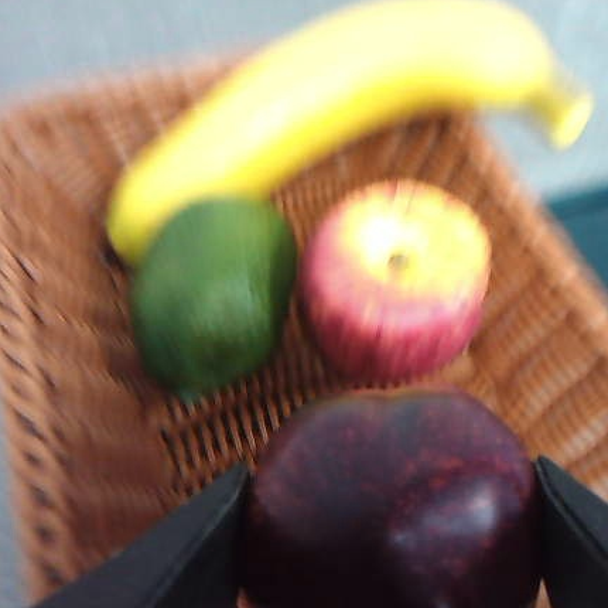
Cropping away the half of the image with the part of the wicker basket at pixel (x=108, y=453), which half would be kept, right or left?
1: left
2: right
2
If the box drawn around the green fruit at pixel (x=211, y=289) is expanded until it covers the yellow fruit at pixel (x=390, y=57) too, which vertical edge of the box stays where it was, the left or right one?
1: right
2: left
2
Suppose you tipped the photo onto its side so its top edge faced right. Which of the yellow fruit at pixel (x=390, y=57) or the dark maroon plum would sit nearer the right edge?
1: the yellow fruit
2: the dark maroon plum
1
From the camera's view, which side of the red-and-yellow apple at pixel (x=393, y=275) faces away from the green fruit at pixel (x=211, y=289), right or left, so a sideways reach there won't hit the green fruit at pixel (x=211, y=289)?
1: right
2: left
1
